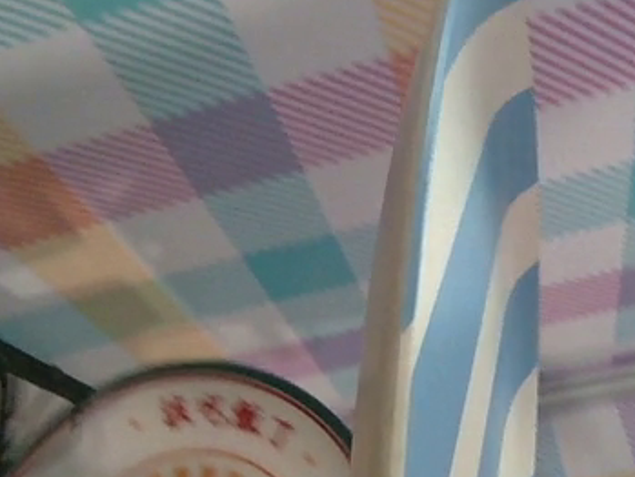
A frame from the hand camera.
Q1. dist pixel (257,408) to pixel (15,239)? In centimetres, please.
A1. 36.2 centimetres

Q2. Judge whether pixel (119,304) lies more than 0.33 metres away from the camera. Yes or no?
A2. yes

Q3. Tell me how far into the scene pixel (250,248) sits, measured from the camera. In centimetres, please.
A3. 64.6 centimetres

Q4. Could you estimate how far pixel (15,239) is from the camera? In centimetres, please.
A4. 60.9 centimetres

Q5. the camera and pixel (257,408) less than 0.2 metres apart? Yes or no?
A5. no

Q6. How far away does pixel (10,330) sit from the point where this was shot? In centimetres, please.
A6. 72.0 centimetres

